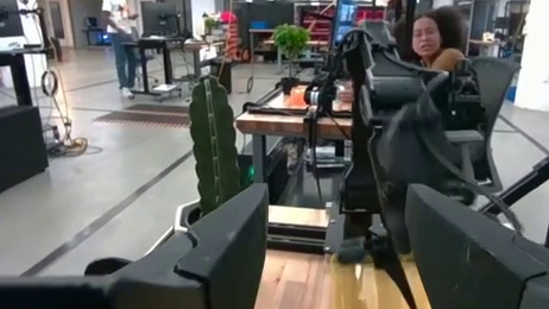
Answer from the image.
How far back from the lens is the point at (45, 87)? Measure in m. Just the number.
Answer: 4.09
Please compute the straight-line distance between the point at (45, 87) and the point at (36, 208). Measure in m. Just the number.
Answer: 1.65
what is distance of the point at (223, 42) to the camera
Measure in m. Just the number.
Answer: 5.53
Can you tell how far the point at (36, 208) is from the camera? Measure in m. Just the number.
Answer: 2.99
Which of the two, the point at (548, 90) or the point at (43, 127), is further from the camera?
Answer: point at (548, 90)
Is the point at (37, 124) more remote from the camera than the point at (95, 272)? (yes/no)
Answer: yes
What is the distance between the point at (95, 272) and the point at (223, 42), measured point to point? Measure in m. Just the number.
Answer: 5.19
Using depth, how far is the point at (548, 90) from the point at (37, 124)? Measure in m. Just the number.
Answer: 5.76
